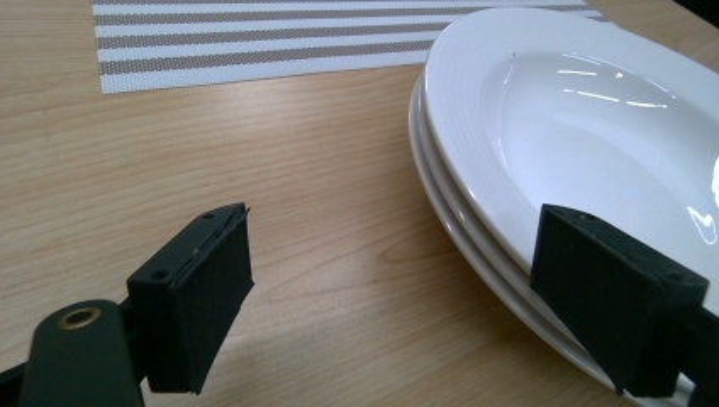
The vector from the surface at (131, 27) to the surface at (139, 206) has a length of five inches.
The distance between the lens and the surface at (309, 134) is seven inches.
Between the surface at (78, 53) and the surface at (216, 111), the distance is three inches.
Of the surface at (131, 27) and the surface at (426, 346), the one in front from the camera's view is the surface at (426, 346).
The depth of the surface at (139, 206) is six inches.
